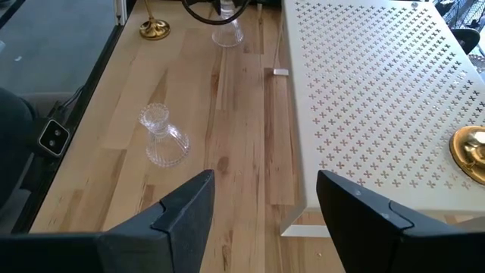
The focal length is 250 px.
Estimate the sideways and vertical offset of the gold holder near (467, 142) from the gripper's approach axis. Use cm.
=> 20.4 to the right, then 3.4 down
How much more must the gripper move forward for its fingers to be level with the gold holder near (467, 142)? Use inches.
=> 4.9
